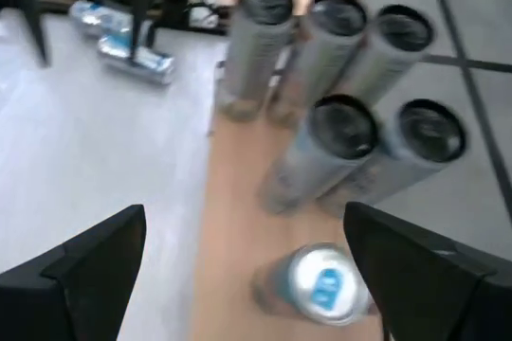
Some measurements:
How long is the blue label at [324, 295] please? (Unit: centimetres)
2.8 centimetres
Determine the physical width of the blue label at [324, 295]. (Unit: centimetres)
1.7 centimetres
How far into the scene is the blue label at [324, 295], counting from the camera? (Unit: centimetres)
21.8 centimetres
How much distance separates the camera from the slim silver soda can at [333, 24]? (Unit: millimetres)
267 millimetres
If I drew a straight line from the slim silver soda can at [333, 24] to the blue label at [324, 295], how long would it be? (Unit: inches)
8.8 inches
